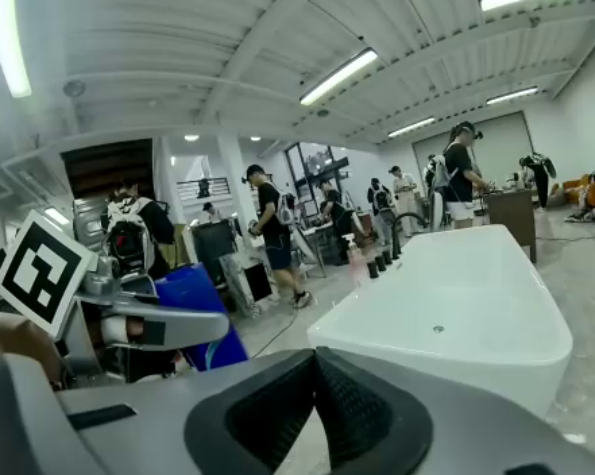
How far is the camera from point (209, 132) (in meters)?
2.77

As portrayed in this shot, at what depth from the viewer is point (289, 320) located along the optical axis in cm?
201.6

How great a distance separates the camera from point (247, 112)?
2.99 m

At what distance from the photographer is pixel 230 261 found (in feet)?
7.81

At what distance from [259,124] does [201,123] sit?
106.4cm

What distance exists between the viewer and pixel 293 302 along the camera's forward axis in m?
2.46

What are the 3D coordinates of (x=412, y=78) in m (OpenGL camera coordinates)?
(1.866, 2.724, -2.659)

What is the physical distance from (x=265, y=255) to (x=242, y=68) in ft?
7.11

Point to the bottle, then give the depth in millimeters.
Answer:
[358,267], 853 millimeters

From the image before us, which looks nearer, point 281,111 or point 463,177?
point 463,177

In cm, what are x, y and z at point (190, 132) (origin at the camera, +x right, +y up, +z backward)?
(-153.3, 149.1, -261.5)

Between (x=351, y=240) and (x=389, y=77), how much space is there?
3000 mm

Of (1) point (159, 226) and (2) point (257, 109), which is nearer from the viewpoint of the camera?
(1) point (159, 226)

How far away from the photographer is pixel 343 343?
558 mm

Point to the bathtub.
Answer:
(458, 305)

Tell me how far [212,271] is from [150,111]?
7.499 feet

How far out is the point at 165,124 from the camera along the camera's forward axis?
89.83 inches

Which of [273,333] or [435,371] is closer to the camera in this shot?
[435,371]

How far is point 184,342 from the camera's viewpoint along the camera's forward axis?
138 millimetres
